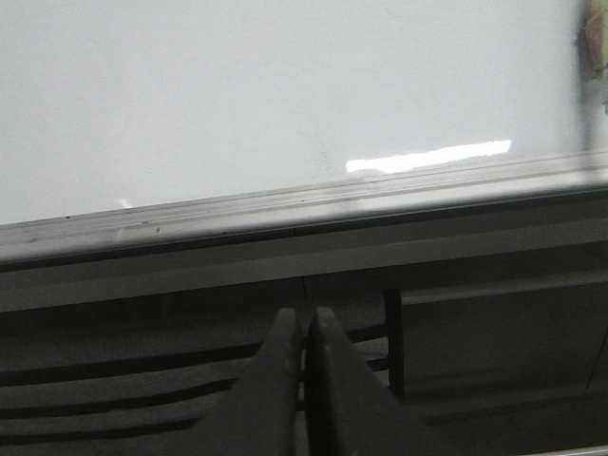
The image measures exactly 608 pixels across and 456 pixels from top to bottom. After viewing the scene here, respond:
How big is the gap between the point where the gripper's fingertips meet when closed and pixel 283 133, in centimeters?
15.1

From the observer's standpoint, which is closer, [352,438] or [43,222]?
[352,438]

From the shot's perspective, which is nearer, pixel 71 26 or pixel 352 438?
pixel 352 438

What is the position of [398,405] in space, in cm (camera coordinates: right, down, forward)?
(1.5, 3.1, 7.5)

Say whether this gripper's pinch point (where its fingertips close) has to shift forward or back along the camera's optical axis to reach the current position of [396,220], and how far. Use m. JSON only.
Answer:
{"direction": "forward", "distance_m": 0.130}

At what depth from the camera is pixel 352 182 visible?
0.810 ft

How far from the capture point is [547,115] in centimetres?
23.8

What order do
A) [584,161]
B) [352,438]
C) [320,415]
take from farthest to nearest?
[584,161], [320,415], [352,438]

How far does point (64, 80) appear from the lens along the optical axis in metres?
0.252

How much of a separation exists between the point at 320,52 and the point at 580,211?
6.17 inches

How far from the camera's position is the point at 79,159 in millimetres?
254

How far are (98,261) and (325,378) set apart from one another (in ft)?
0.699

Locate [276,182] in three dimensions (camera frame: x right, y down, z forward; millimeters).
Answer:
(-15, -14, 249)

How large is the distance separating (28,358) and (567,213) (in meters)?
0.362

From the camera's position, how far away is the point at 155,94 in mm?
250

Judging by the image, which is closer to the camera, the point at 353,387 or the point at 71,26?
the point at 353,387

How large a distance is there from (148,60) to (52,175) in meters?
0.081

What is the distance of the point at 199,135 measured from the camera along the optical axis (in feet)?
0.821

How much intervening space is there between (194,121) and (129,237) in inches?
2.80

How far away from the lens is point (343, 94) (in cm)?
24.5

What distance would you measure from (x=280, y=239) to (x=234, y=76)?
0.090 metres

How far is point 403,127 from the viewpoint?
9.59 inches

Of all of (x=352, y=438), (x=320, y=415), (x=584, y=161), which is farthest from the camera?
(x=584, y=161)

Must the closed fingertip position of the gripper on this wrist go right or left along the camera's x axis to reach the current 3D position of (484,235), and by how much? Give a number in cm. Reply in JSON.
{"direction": "right", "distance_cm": 9.7}

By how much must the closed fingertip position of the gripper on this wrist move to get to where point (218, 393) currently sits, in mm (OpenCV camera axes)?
(-68, 114, 259)

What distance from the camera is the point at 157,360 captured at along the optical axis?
0.347 m

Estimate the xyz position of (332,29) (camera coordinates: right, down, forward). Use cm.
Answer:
(1.5, -9.3, 24.3)
